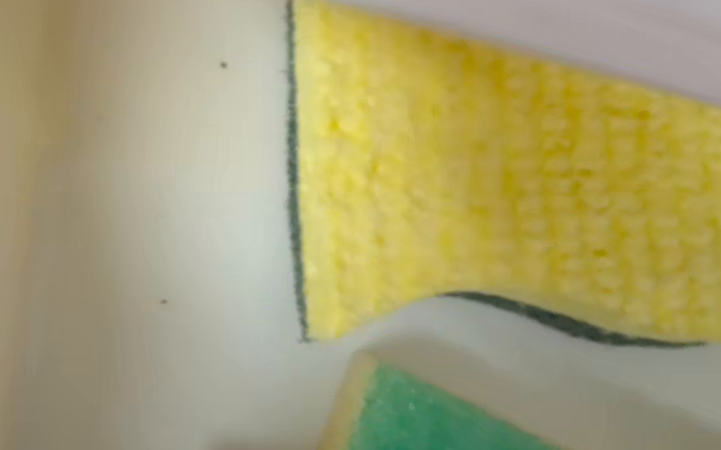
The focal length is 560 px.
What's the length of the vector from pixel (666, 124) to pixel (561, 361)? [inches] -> 2 in
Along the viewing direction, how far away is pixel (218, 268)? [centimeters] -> 11 cm
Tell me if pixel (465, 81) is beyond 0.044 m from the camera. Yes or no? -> yes
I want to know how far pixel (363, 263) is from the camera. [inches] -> 4 in
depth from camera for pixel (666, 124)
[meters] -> 0.11 m
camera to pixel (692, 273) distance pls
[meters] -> 0.11 m
